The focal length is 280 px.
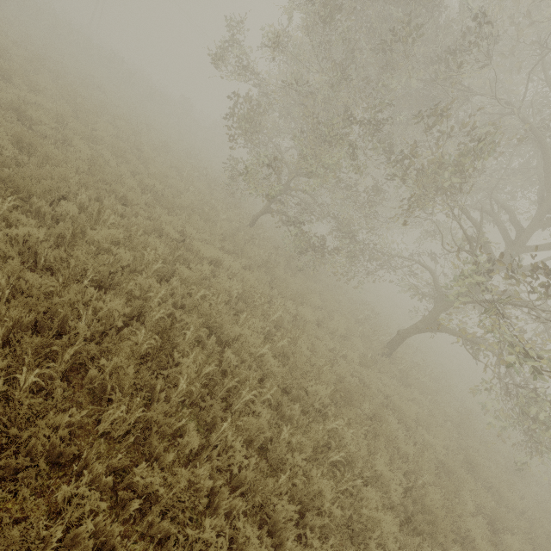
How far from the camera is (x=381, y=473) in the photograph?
5.71 meters

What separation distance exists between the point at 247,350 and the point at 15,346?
3668 mm

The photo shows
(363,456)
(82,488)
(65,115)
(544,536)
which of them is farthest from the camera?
(65,115)

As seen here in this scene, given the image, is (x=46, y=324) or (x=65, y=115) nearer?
(x=46, y=324)

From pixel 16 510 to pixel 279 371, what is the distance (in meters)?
4.09

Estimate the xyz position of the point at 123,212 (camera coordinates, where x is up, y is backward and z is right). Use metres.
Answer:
(1.73, -7.54, -4.16)

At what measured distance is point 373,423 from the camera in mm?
6367

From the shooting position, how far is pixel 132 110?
57.0ft

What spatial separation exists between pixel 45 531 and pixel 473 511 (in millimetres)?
8933

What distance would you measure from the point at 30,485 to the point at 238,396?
9.33 feet

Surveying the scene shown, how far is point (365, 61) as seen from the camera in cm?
906

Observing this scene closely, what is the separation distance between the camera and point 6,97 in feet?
28.1

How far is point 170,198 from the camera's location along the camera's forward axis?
400 inches

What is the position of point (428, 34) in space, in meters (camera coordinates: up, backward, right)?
(7.68, -8.79, 4.88)

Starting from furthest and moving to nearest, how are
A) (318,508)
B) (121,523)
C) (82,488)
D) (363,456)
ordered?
(363,456) > (318,508) > (121,523) > (82,488)

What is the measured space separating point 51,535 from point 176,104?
34.1 metres

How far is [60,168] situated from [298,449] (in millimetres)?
7951

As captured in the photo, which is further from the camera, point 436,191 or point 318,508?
point 436,191

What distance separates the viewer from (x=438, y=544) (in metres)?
4.93

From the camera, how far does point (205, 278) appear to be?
7359 mm

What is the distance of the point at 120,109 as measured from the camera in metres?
16.2

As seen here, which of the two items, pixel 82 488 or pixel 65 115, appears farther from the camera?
pixel 65 115
